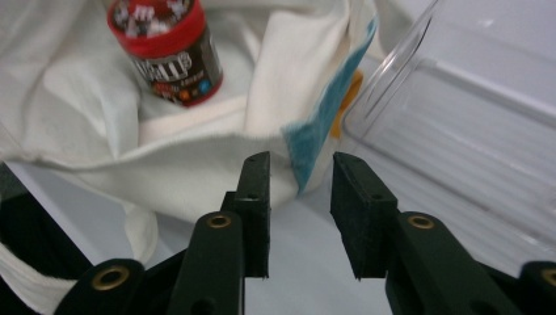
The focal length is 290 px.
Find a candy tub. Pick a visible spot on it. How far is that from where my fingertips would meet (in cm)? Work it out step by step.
Where the fingertips would meet: pixel (300, 173), depth: about 11.2 cm
Candy tub: pixel (167, 50), depth: about 18.9 cm
Forward = object depth - fingertip depth = 18.9 - 11.2 = 7.7 cm
Right of the fingertips: about -8.2 cm
Down from the fingertips: about -7.7 cm
Total distance = sqrt(forward^2 + right^2 + down^2) = sqrt(7.7^2 + (-8.2)^2 + (-7.7)^2) = 13.6 cm
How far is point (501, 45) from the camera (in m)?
0.252
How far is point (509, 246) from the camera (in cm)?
17.5
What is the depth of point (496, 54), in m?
0.247
